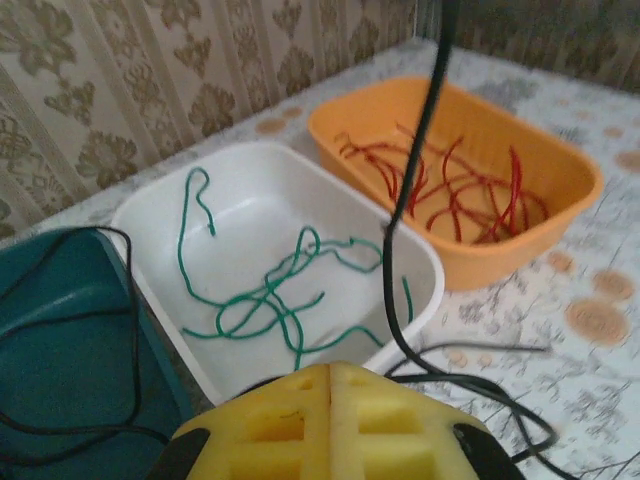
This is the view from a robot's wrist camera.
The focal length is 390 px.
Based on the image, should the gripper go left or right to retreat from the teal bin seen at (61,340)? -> right
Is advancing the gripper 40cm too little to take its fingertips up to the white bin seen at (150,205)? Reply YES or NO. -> NO
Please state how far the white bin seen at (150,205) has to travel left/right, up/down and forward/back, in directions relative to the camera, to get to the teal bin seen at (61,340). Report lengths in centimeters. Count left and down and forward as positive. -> [6, 11, -3]
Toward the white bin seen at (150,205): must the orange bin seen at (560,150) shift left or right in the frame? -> left
